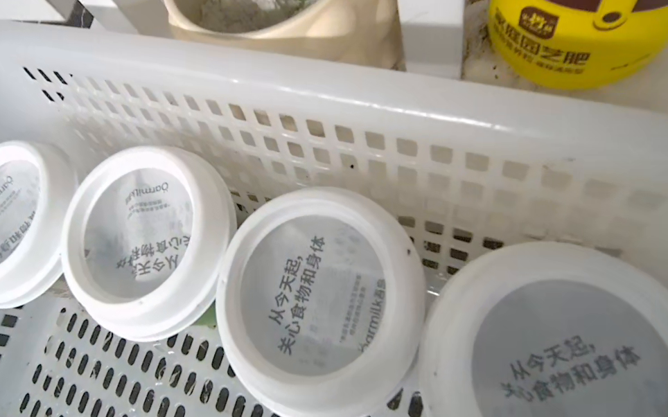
How do the surface at (65, 189) and the surface at (318, 137) compare, which is closer to the camera? Format: JSON
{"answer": "surface at (318, 137)"}

Estimate the distance between the camera and the surface at (33, 323). Answer in inches. Format: JSON
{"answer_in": 10.0}

what depth is the surface at (284, 181) at
Answer in inches. Format: JSON
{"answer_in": 7.8}

How far into the scene is the surface at (75, 220), counting from the camera? Answer in inches. Format: JSON
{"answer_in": 6.9}

Is distance camera to the surface at (478, 379) smaller than 3 inches? Format: JSON
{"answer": false}

depth of the surface at (267, 294)
Answer in inches. Format: JSON
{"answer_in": 6.2}

What's the as-the-crow-flies distance from the surface at (478, 379) to the surface at (284, 181)? Answer in inches. Format: JSON
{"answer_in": 4.0}

how far away is the surface at (267, 294) from the surface at (65, 189)
Answer in inches. Format: JSON
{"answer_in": 4.1}

